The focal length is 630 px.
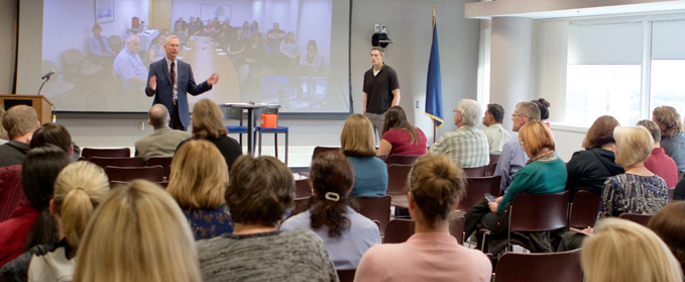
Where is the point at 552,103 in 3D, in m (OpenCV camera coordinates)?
(3.50, -0.62, 10.35)

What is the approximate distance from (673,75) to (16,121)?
8015 mm

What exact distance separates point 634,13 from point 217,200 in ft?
26.0

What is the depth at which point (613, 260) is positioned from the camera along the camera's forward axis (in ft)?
4.21

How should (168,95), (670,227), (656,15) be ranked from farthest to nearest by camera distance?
(656,15) → (168,95) → (670,227)

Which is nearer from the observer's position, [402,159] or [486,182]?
[486,182]

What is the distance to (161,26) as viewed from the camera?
941 centimetres

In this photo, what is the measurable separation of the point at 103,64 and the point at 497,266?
8032 millimetres

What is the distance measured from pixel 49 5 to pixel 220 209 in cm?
750

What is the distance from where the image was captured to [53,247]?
6.23 ft

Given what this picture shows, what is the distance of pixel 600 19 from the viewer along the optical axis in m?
9.37

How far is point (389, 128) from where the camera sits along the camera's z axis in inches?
225

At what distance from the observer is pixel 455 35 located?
11289 mm

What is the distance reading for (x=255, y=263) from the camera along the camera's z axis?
1.73 m

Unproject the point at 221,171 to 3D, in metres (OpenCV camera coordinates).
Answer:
(-0.50, 0.13, 2.66)

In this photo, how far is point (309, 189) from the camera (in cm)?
453

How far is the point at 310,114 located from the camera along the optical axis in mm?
10375

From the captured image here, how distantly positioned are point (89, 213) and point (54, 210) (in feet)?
0.97

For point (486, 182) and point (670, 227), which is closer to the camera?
point (670, 227)

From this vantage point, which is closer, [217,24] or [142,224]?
[142,224]

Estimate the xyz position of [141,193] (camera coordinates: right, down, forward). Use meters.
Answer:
(-0.36, 0.09, 1.14)

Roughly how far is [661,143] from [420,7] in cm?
631

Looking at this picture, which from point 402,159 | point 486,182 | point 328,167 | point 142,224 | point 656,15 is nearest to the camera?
point 142,224
